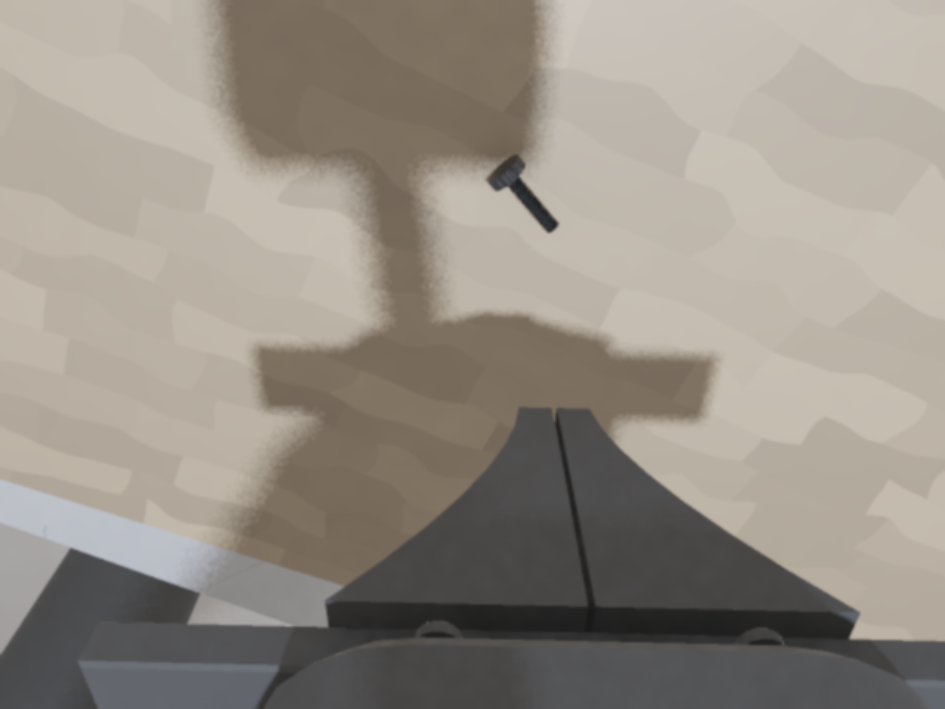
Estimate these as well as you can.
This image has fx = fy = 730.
> How far must I push the gripper forward so the fingertips line up with the bolt?
0.064 m.
> How big is the sideways gap from the hand to the bolt, and which way?
Left: 0.003 m.
> How far is the spot at 11,378 beyond where the jaws currently end, along the gripper axis?
0.074 m.
> Compute the lateral displacement of the spot at 11,378 from the center of the fingertips.
Left: 0.152 m.
